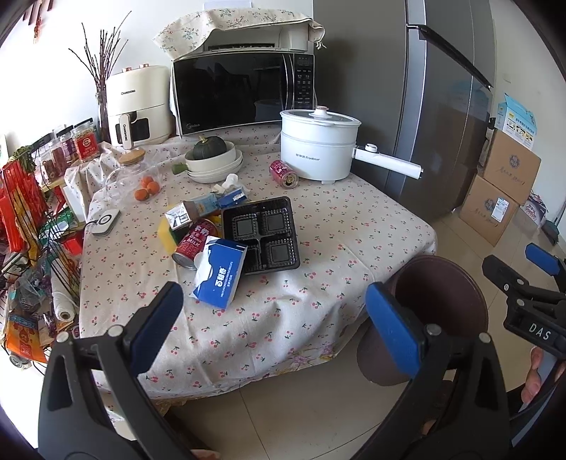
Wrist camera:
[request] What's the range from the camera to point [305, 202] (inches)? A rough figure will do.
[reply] Around 20 inches.
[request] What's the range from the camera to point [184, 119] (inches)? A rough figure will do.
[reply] Around 22 inches.
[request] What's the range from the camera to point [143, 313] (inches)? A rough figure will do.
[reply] Around 3 inches.
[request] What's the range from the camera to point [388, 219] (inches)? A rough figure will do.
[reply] Around 18 inches.
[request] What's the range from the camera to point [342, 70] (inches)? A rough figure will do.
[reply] Around 26 inches.
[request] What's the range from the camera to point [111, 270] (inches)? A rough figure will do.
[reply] Around 13 inches.
